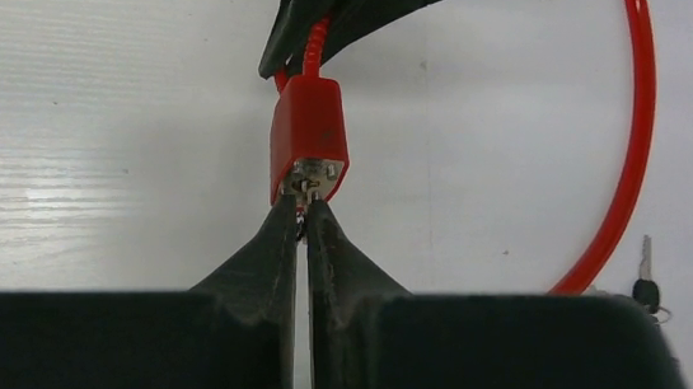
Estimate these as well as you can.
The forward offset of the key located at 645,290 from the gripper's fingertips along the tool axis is 65 millimeters.
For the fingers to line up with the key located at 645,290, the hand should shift 238 millimeters right.
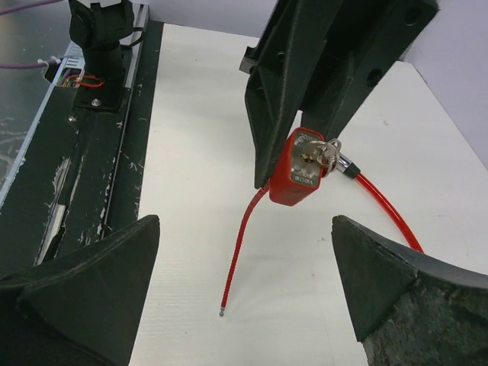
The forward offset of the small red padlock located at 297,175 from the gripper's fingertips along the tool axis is 15 millimeters.
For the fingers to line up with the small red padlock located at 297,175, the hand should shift 25 millimeters right.
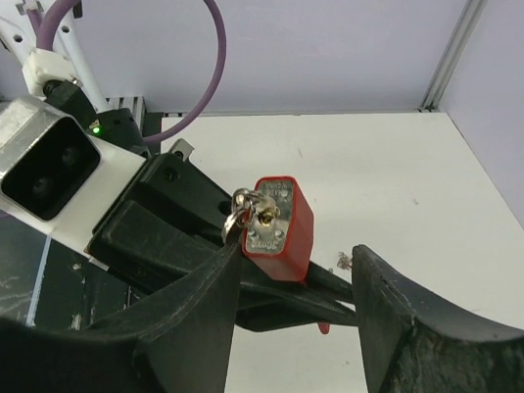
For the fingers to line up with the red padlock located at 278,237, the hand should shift 6 millimeters left.
